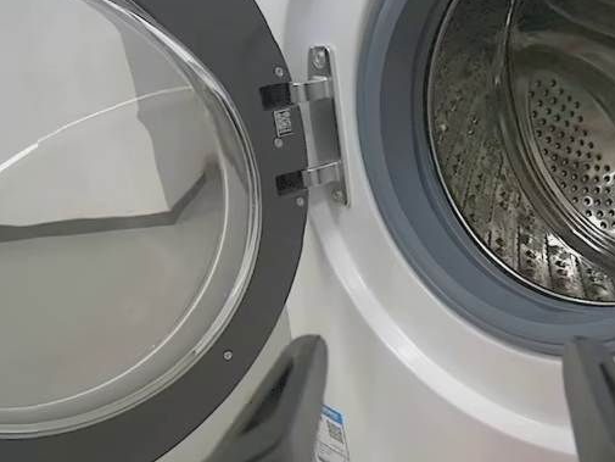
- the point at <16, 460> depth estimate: 47.2 centimetres
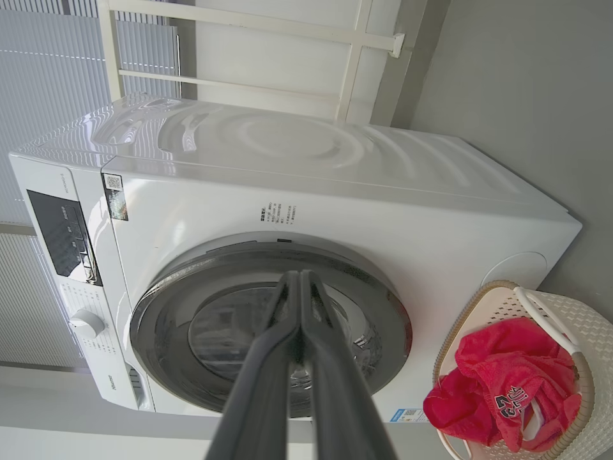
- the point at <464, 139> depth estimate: 78.4 centimetres
